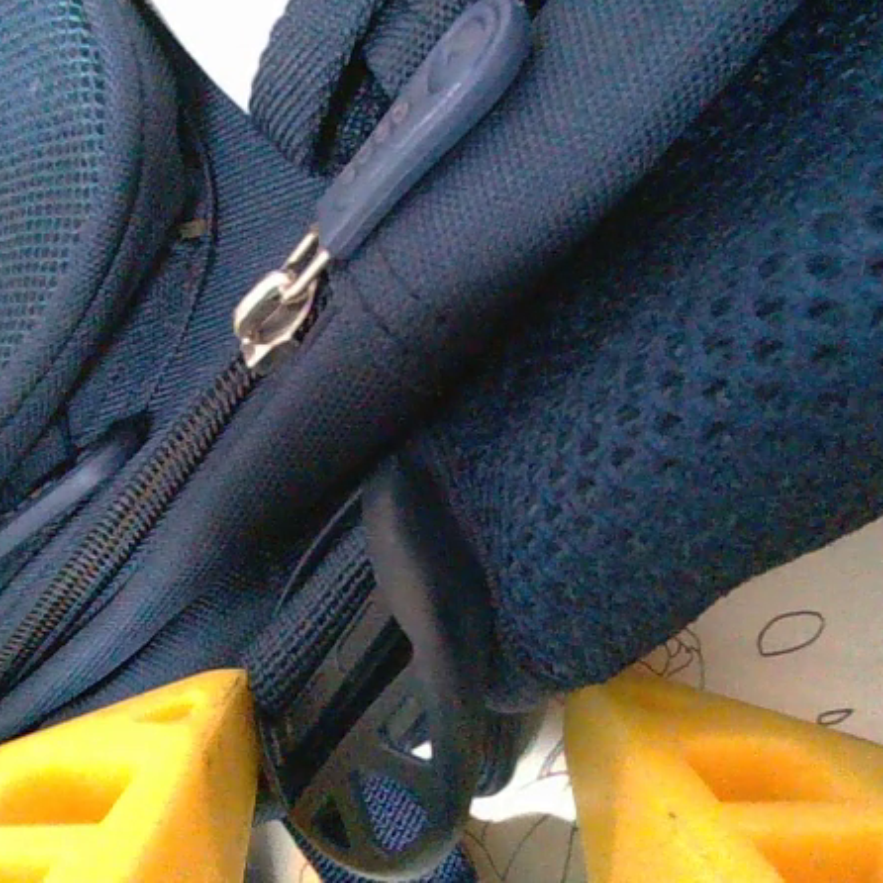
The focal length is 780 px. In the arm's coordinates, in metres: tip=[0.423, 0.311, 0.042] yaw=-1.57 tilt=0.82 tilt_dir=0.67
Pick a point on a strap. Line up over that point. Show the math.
Strap: pixel (418, 596)
Spot straight below the gripper: (413, 701)
Error right in the picture ~ 0.016 m
Error up in the picture ~ 0.015 m
Picture right, in the arm's axes = (cos(yaw), sin(yaw)) = (cos(-1.57), sin(-1.57)) = (0.001, -1.000)
Picture up, in the arm's axes = (-sin(yaw), cos(yaw)) = (1.000, 0.001)
Move = error right * picture right + error up * picture up = 0.016 * (0.001, -1.000) + 0.015 * (1.000, 0.001) = (0.015, -0.016) m
New position = tip + move = (0.423, 0.311) + (0.015, -0.016) = (0.438, 0.295) m
Distance to move = sqrt(0.015**2 + (-0.016)**2) = 0.022 m
Already lined up (within 0.02 m)? 0.022 >= 0.02, so no
